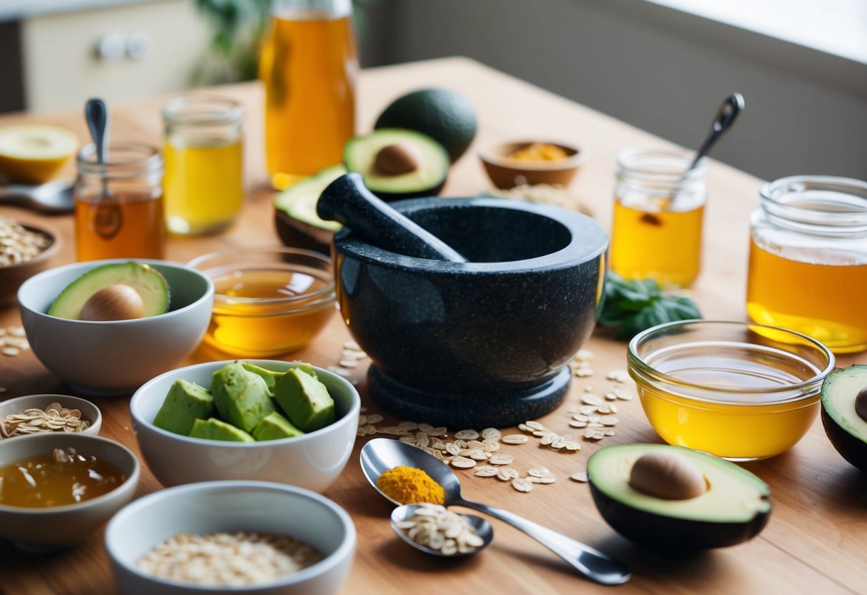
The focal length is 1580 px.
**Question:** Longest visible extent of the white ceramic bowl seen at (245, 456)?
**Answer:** Around 11.3 centimetres long.

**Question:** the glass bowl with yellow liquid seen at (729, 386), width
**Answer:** 10.9 centimetres, roughly.

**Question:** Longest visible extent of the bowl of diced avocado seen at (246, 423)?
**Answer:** It measures roughly 11.9 centimetres.

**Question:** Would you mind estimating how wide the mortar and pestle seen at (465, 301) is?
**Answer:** Around 15.9 centimetres, I'd say.

